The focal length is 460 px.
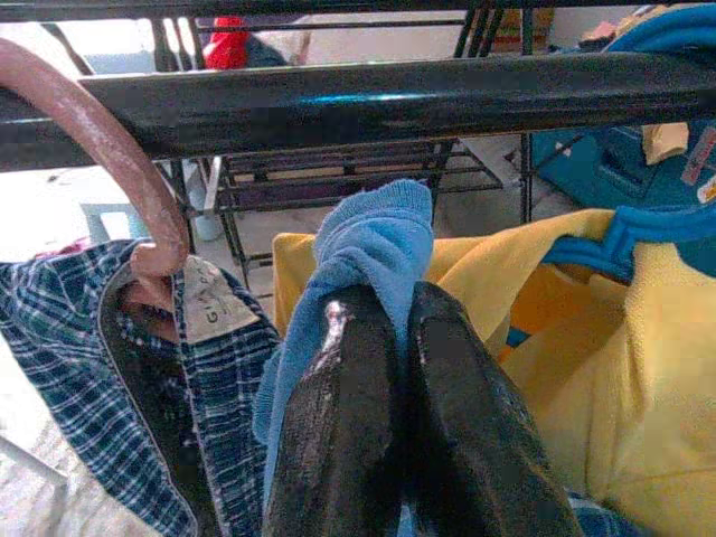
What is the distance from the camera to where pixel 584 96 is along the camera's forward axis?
0.126 metres

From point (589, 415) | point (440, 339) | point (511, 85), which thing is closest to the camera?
point (440, 339)

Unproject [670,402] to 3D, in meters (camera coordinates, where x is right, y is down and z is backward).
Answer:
(0.095, 0.042, -0.140)

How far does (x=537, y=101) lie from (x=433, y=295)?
0.244ft

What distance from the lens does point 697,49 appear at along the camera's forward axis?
0.129 m

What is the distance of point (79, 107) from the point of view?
97 millimetres

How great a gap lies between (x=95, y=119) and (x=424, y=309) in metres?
0.081

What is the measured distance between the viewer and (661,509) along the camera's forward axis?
0.150 m

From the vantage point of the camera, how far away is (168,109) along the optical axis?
10.9cm

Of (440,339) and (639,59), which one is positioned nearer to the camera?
(440,339)

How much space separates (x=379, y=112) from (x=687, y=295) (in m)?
0.112

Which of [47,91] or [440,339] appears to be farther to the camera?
[47,91]

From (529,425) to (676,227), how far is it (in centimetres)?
11.4

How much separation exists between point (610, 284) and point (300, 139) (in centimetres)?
12.0

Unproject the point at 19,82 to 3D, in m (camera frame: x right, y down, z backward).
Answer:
(-0.072, -0.039, -0.095)

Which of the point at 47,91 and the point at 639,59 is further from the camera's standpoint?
the point at 639,59

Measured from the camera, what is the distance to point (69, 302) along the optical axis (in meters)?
0.236

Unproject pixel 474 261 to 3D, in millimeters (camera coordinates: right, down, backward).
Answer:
(43, -3, -176)

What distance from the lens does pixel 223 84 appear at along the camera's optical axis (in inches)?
4.40

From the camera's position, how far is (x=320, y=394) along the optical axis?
0.200 feet

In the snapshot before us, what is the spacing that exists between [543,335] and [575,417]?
0.032 m

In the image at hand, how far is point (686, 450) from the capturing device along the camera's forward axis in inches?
5.65

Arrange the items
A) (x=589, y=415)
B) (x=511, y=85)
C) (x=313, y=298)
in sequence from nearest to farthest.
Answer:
(x=313, y=298), (x=511, y=85), (x=589, y=415)
